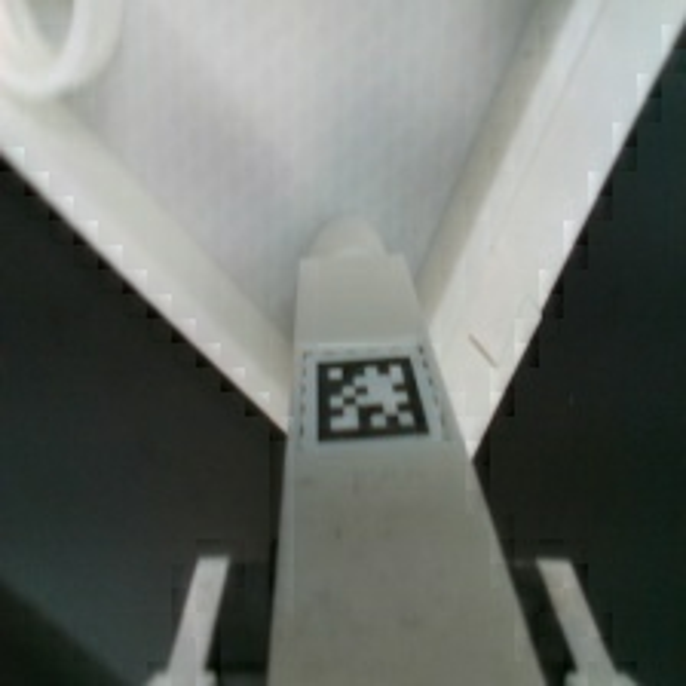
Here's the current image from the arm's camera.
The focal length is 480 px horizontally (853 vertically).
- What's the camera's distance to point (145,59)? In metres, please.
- ~0.151 m
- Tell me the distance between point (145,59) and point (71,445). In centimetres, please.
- ~8.7 cm
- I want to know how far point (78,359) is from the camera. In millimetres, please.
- ~174 mm
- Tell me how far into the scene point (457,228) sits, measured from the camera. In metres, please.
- ~0.152 m
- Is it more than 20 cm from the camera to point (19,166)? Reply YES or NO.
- NO
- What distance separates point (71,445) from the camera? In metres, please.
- ~0.180 m
